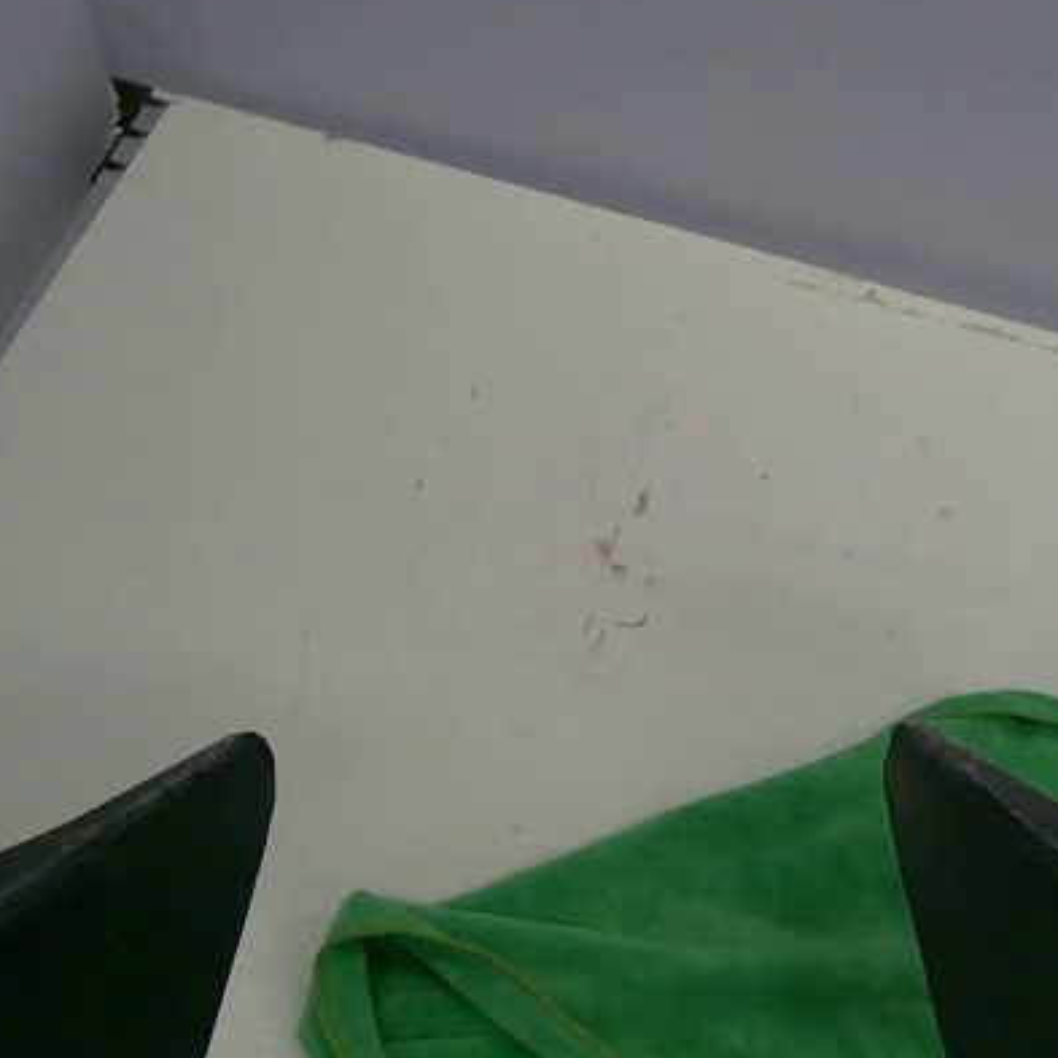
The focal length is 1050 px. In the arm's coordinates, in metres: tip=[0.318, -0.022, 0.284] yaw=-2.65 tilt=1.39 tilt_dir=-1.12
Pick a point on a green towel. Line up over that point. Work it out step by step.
Green towel: at (679, 1016)
Spot straight below the gripper: (477, 1019)
Offset right in the image ~ 0.070 m
Offset up in the image ~ 0.002 m
Image right, in the arm's axes = (cos(yaw), sin(yaw)) = (cos(-2.65), sin(-2.65)) = (-0.882, -0.472)
Image up, in the arm's axes = (-sin(yaw), cos(yaw)) = (0.472, -0.882)
Move = offset right * image right + offset up * image up = 0.070 * (-0.882, -0.472) + 0.002 * (0.472, -0.882) = (-0.061, -0.035) m
Goal = tip + move = (0.318, -0.022) + (-0.061, -0.035) = (0.257, -0.057) m
Length of the move = sqrt((-0.061)**2 + (-0.035)**2) = 0.070 m
Lined up before moving (within 0.02 m)? 0.070 >= 0.02, so no
